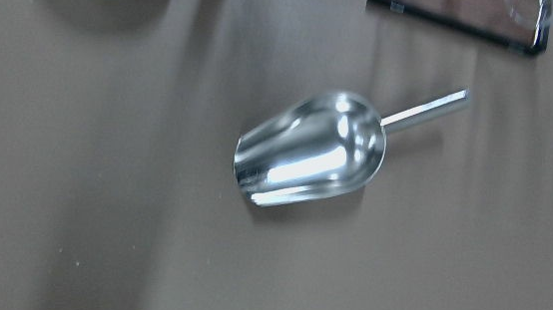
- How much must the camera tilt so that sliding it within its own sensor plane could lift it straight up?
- 76 degrees.
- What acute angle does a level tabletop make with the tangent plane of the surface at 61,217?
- 0 degrees.
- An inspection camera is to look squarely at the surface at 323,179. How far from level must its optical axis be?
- 80 degrees.
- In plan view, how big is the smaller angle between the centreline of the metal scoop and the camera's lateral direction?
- 27 degrees.
